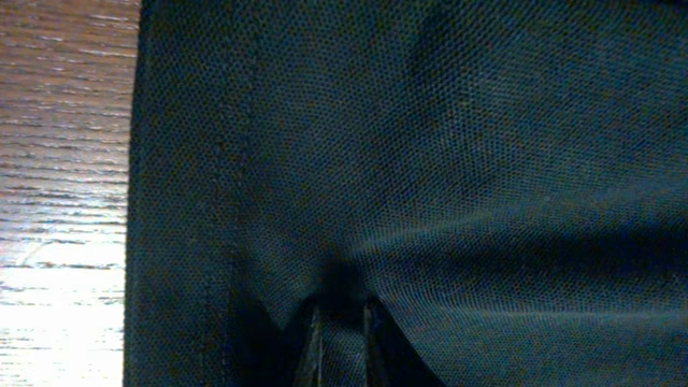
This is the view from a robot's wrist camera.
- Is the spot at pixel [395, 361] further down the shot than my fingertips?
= yes
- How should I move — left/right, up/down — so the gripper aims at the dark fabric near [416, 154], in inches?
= 0.7 to the right; 1.8 up
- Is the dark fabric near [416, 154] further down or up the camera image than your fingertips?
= up
